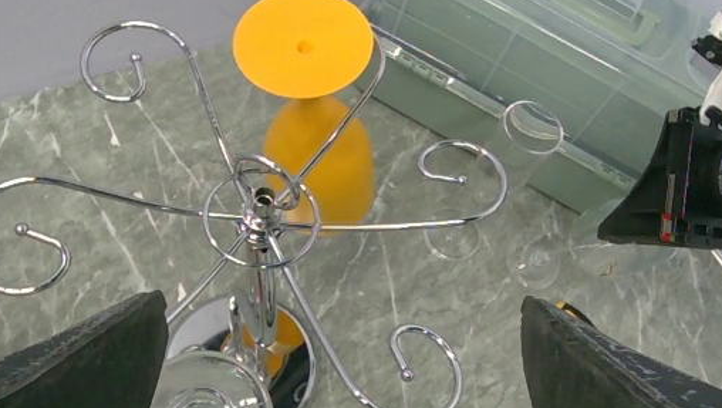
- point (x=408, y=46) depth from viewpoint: 66 cm
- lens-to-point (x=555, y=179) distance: 70 cm
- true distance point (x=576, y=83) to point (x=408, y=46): 18 cm
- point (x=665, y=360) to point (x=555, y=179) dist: 24 cm
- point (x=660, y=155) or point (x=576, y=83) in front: point (x=660, y=155)
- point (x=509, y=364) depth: 63 cm
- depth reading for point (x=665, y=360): 67 cm
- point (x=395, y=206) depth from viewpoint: 70 cm
